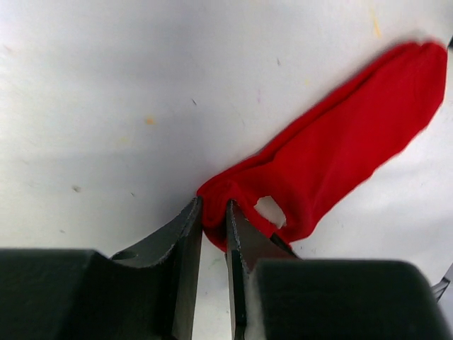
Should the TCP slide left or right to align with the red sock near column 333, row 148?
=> Should be right.
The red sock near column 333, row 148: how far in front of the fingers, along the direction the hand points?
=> Roughly 44 mm ahead of the tips.
